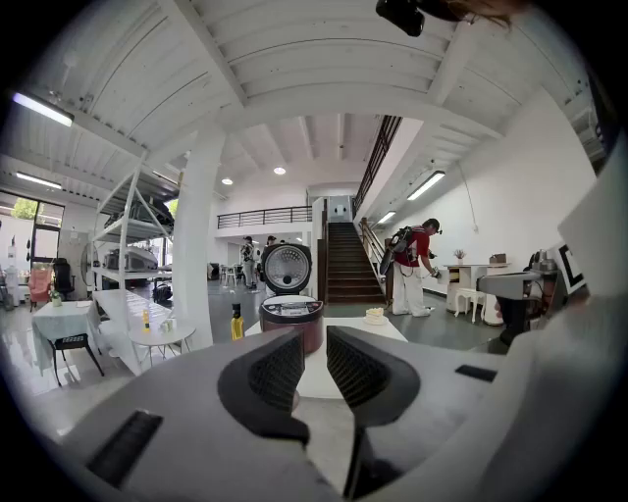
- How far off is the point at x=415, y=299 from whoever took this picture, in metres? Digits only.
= 1.97
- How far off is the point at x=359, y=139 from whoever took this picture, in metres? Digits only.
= 5.72
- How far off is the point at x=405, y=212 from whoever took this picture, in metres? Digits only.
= 4.18
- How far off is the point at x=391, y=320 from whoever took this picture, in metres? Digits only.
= 1.87
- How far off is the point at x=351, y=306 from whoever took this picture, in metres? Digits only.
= 2.62
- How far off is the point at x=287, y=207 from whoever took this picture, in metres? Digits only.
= 7.46
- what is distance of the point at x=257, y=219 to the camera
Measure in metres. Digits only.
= 7.48
